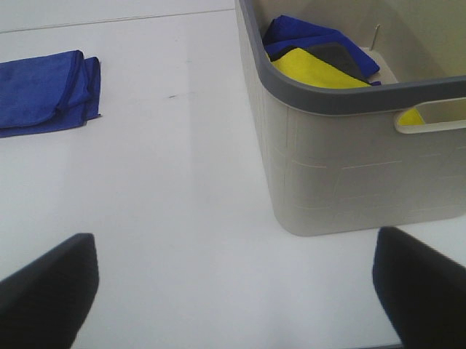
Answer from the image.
### Can you tell how far the yellow cloth near (x=314, y=70) is from the camera?
~46.1 cm

### Am I to the right of the yellow cloth near (x=314, y=70), meaning I should slide left? (Y/N)
N

### Using the camera on the wrist, should the hand be nudged up or down to point right at the yellow cloth near (x=314, y=70)?
up

